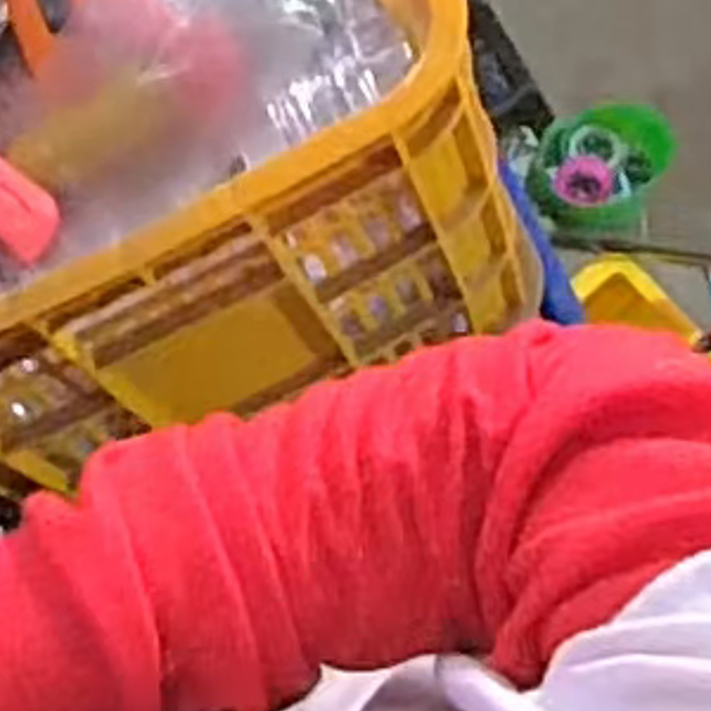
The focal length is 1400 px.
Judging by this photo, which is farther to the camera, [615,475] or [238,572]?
[238,572]

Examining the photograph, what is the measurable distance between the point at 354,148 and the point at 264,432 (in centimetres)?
19.8

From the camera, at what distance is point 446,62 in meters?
0.593

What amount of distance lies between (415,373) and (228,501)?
7.1cm

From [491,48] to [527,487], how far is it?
1166 mm

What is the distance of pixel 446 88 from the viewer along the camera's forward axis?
1.962 ft

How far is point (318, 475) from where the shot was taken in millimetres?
427

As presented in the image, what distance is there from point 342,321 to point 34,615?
378 mm

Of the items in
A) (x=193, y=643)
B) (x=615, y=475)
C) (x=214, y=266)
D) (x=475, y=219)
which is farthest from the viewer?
(x=475, y=219)

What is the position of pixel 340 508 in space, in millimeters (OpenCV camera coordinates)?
(-5, 46, 423)

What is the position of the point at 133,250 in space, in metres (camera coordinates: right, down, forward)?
(-0.095, -0.045, 0.595)

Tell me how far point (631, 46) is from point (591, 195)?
0.414m

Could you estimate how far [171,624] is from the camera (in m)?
0.407

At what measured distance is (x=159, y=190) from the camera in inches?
28.82

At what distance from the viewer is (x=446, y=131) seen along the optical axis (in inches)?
25.03

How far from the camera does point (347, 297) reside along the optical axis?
0.755 metres

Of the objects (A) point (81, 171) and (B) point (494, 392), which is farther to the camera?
(A) point (81, 171)

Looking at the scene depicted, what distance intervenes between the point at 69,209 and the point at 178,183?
0.061m

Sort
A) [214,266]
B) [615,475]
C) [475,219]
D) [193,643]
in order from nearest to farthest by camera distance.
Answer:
[615,475] < [193,643] < [214,266] < [475,219]

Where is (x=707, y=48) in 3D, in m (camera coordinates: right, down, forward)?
(0.398, -0.348, 1.582)

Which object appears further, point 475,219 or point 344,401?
point 475,219

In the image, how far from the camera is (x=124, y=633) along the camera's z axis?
399 millimetres

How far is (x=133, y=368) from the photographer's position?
724 millimetres
